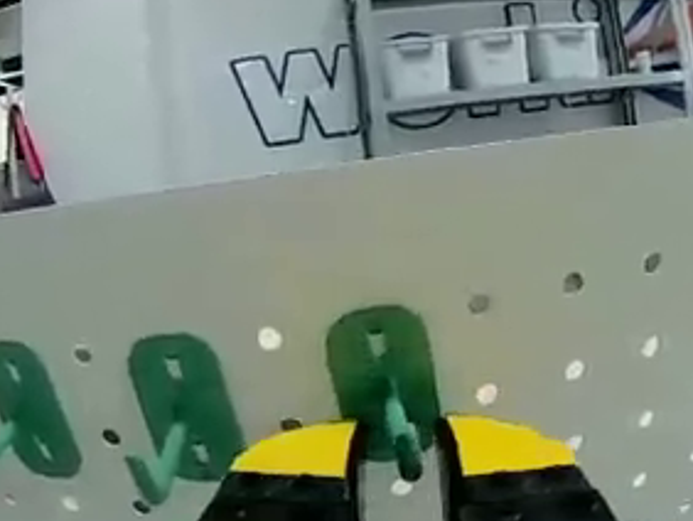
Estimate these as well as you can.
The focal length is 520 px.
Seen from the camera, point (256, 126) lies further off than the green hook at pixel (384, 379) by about 2.32 metres.
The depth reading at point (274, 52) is 2.38 metres.
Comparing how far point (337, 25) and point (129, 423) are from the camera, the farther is point (337, 25).
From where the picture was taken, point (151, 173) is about 2.22 metres away.
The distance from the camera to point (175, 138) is 2.44 metres.
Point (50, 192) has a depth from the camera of 2.19 metres.
